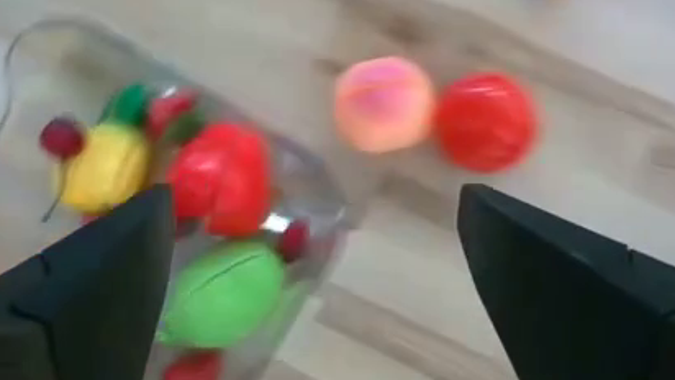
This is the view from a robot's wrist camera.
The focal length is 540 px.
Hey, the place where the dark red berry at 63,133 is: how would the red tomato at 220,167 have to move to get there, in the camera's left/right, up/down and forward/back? 84mm to the left, then 18mm up, then 6mm forward.
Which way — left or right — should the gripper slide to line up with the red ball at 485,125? Right.
